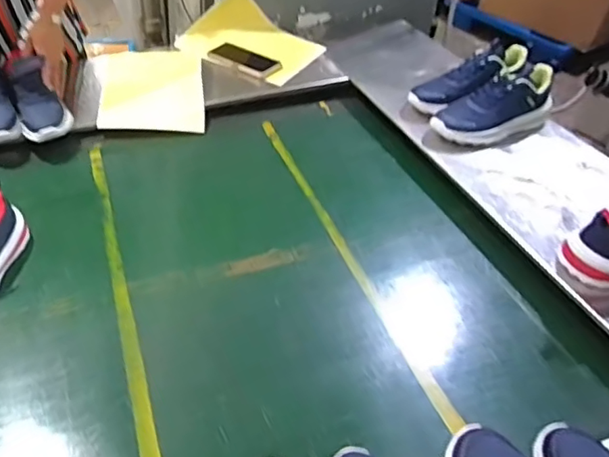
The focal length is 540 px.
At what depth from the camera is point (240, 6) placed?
1.205m

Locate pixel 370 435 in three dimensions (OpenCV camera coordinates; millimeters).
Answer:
(65, 229, 664)

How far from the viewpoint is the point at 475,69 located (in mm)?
1036

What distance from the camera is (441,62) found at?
122.0 cm

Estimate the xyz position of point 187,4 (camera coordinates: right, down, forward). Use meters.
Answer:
(-0.265, -0.508, 1.153)

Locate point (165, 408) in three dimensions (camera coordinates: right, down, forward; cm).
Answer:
(-16.7, 21.0, 63.9)

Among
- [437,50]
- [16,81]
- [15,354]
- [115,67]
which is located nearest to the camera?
[15,354]

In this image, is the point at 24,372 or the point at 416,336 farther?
the point at 416,336

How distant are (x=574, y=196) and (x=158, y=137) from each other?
0.692 meters

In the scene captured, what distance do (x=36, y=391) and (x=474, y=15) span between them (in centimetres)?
243.3

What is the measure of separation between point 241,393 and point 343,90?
0.702 m

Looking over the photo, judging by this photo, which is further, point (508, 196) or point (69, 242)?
point (508, 196)

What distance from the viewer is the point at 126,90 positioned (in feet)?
3.451

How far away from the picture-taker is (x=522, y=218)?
89.0 cm

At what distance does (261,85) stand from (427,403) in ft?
2.333

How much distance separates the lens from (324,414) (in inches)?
26.75

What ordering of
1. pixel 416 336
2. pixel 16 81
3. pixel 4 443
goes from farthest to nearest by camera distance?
pixel 16 81, pixel 416 336, pixel 4 443

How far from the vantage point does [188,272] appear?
2.609 ft

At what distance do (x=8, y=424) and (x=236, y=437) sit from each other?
0.263 meters

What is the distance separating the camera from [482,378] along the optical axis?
0.739 metres

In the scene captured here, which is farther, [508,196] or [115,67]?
[115,67]

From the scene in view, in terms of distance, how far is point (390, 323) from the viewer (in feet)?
2.555

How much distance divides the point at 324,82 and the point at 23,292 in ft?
2.458
